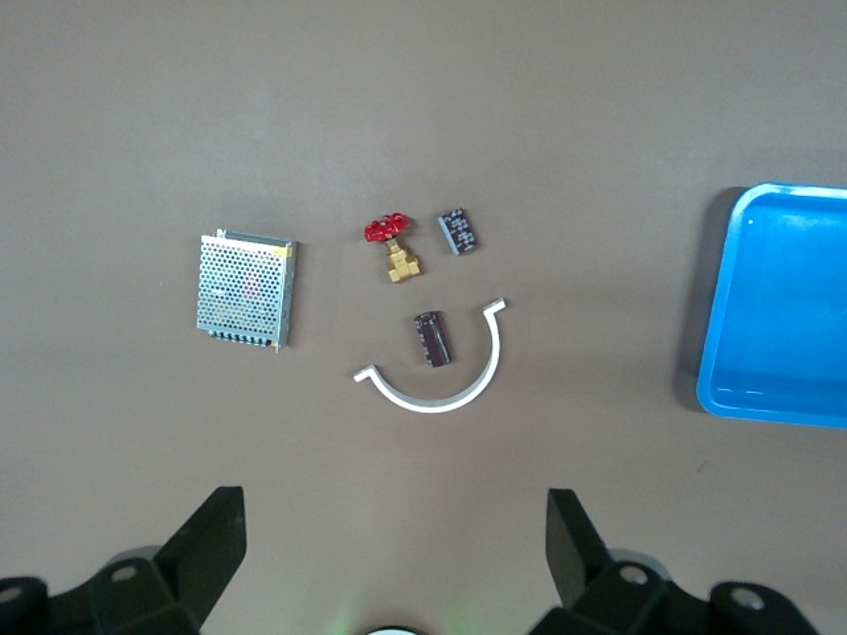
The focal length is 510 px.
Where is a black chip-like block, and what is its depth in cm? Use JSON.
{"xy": [454, 224], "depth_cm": 57.0}
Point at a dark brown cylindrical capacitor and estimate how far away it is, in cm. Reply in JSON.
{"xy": [428, 323], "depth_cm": 59.6}
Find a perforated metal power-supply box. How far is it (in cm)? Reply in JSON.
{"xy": [245, 270], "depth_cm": 58.2}
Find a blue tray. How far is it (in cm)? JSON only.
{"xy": [774, 356], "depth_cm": 60.2}
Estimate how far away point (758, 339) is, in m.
0.599
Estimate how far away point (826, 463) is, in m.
0.626
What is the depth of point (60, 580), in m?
0.720
